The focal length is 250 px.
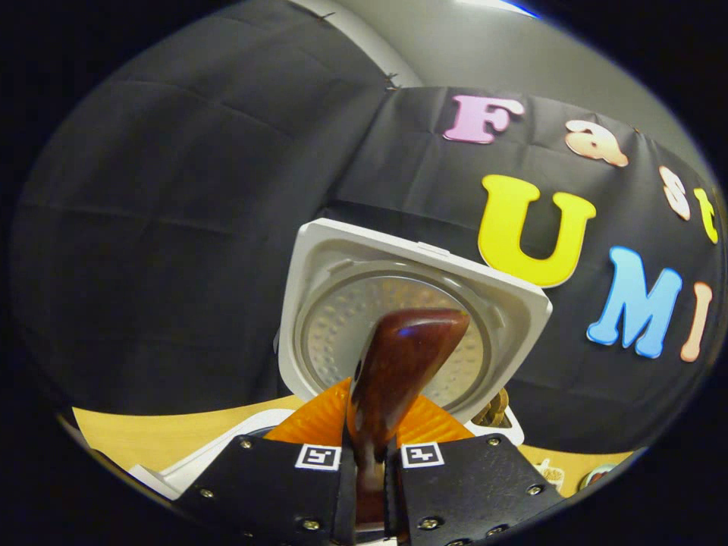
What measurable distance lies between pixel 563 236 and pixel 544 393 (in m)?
0.452

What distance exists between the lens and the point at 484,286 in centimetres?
16.4

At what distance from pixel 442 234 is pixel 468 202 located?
0.422 ft

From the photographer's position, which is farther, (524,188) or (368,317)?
(524,188)

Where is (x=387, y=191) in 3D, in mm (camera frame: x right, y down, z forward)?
(69, -281, 708)

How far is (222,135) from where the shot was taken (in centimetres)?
50.9

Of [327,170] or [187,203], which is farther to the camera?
[327,170]

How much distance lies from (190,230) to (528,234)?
0.906 meters

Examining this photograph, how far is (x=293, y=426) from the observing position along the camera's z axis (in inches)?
3.17

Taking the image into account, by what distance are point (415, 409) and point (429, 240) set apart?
579mm

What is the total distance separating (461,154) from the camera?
0.619 m

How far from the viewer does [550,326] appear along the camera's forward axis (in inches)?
17.97

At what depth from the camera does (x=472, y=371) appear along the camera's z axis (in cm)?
18.2

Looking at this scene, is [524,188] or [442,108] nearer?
[524,188]

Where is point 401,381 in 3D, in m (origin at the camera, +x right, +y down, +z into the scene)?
(0.011, 0.037, 0.067)

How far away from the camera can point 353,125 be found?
2.514ft

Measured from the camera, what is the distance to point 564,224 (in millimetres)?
457

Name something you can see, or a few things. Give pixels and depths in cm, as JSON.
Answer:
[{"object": "wooden spoon", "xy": [400, 364], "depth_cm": 6.6}]
